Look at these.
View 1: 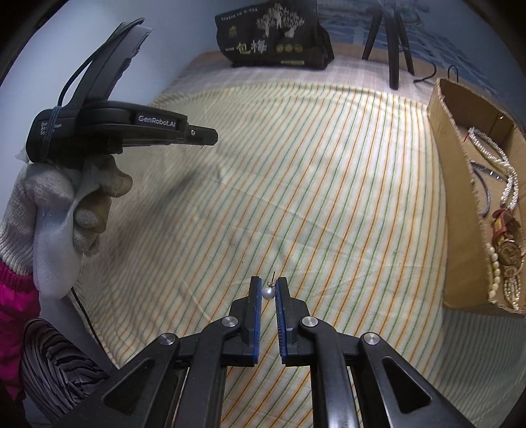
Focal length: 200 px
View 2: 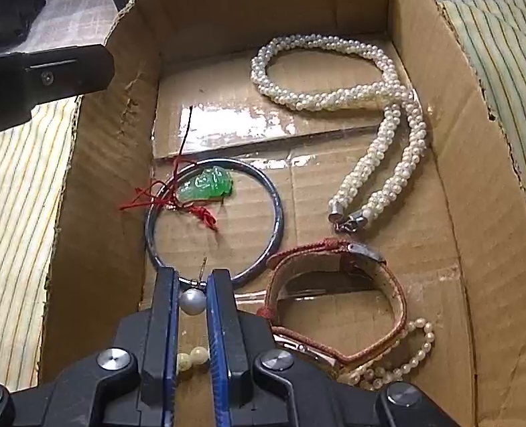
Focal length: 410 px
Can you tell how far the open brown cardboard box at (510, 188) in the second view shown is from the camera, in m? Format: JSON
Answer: {"answer_m": 0.135}
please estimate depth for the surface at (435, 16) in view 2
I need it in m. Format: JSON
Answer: {"answer_m": 0.173}
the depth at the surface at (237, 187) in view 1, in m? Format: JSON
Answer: {"answer_m": 0.205}
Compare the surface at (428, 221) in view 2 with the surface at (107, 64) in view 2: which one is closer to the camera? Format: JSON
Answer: {"answer": "surface at (107, 64) in view 2"}
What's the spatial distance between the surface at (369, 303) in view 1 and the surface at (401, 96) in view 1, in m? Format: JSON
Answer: {"answer_m": 0.296}
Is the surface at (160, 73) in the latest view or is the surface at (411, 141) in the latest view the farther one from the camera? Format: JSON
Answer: {"answer": "surface at (160, 73) in the latest view"}
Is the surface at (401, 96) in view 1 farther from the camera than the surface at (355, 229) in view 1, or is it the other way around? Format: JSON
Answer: {"answer": "surface at (401, 96) in view 1"}
